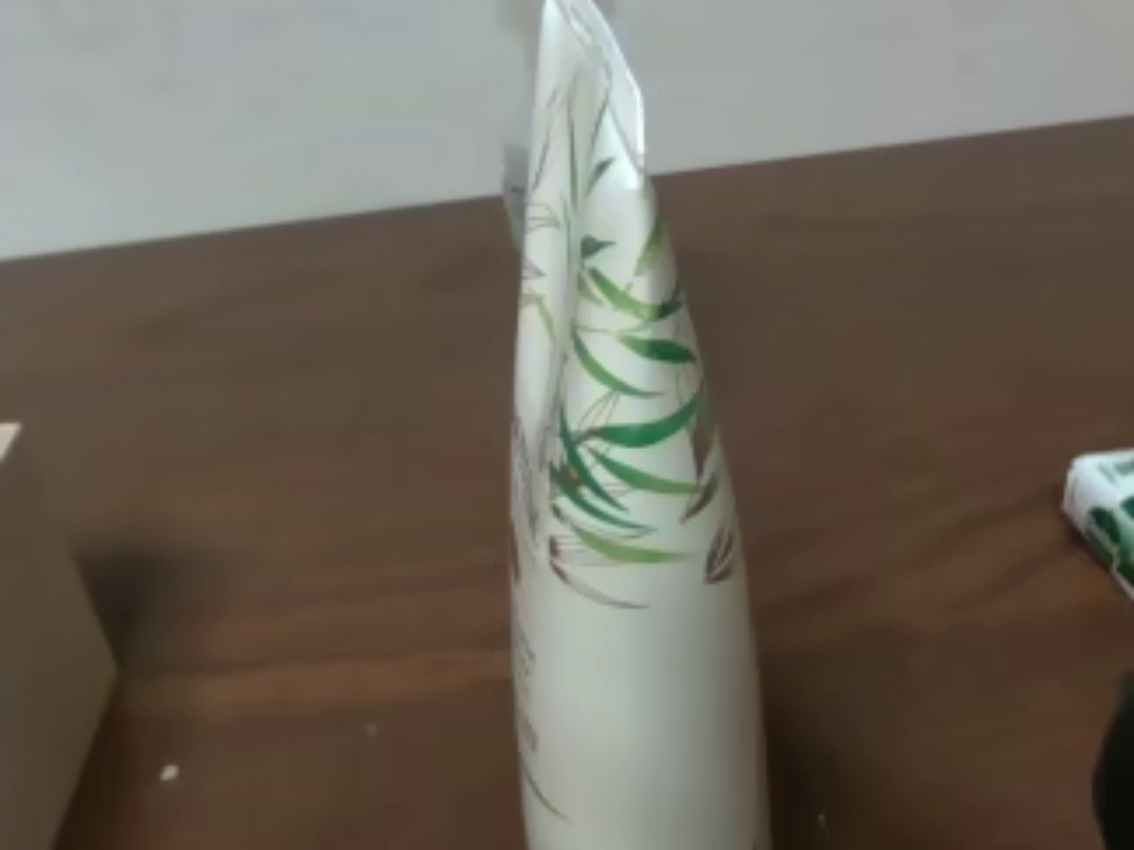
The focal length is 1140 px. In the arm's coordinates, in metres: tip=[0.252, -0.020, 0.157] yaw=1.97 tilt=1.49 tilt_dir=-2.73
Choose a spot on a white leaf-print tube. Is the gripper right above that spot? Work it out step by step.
White leaf-print tube: at (617, 487)
Going straight down, the gripper lands: below the picture
Error right in the picture ≈ 0.008 m
Error up in the picture ≈ 0.068 m
Picture right, in the arm's axes = (cos(yaw), sin(yaw)) = (cos(1.97), sin(1.97)) = (-0.389, 0.921)
Picture up, in the arm's axes = (-sin(yaw), cos(yaw)) = (-0.921, -0.389)
Move = error right · picture right + error up · picture up = 0.008 · (-0.389, 0.921) + 0.068 · (-0.921, -0.389) = (-0.066, -0.019) m
Goal = tip + move = (0.252, -0.020) + (-0.066, -0.019) = (0.186, -0.039) m
Distance to move = √((-0.066)² + (-0.019)²) = 0.069 m
Lined up (within 0.02 m)? 0.069 ≥ 0.02, so no
